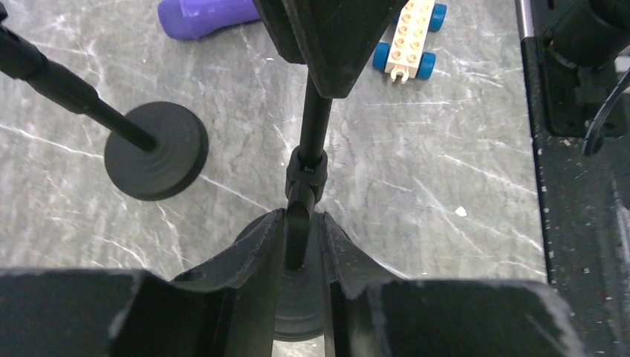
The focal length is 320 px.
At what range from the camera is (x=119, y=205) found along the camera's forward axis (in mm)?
334

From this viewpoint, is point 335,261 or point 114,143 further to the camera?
point 114,143

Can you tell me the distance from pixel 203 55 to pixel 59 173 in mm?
208

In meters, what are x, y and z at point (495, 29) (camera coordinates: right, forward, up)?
(0.206, 0.360, 0.171)

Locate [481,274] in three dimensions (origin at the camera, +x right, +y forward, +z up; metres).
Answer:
(0.152, 0.291, -0.085)

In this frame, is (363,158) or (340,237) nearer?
(340,237)

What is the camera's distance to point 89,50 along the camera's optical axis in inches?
15.52

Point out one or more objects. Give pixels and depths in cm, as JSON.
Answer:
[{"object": "counter", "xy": [446, 149], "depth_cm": 32.6}, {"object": "joint", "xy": [306, 175], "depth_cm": 15.7}, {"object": "stand", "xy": [313, 126], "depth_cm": 14.2}]

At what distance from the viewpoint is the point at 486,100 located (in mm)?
337

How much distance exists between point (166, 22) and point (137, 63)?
67 mm

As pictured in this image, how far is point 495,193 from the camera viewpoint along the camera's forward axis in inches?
12.19

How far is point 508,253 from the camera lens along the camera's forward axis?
0.294 meters

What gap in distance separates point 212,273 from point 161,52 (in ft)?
1.278

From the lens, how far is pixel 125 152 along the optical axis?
0.332 meters

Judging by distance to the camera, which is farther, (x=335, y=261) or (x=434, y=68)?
(x=434, y=68)

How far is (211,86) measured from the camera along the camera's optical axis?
366mm

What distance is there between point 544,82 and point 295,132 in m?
0.264

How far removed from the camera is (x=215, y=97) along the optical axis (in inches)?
14.25
